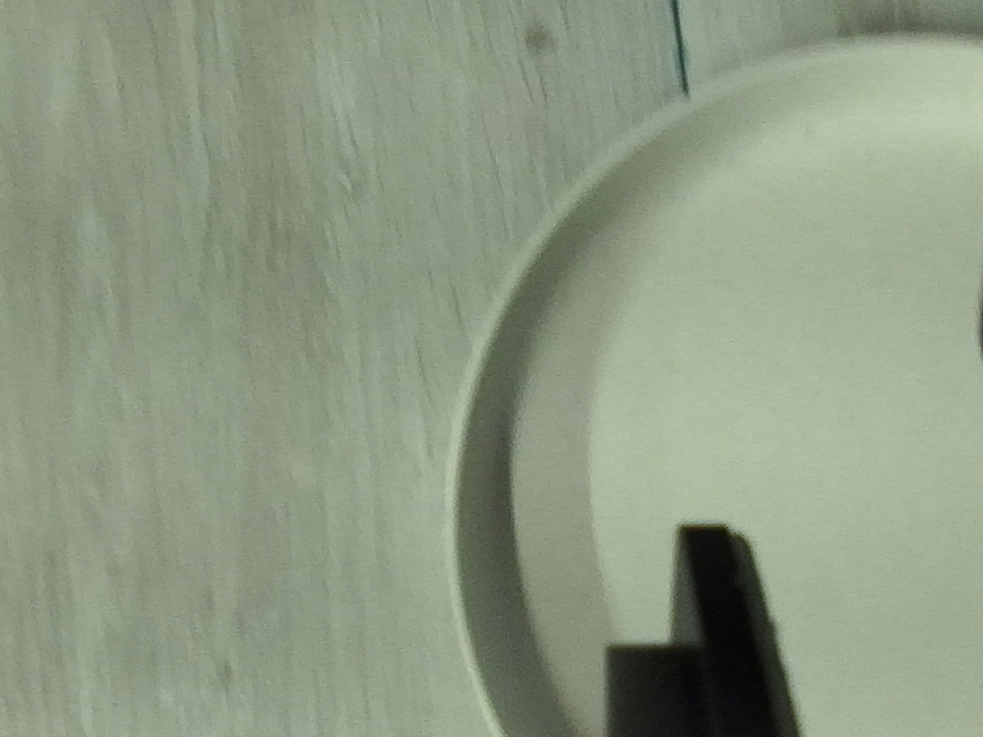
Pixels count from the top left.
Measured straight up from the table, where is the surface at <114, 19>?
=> About 0.0 centimetres
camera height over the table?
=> About 37.7 centimetres
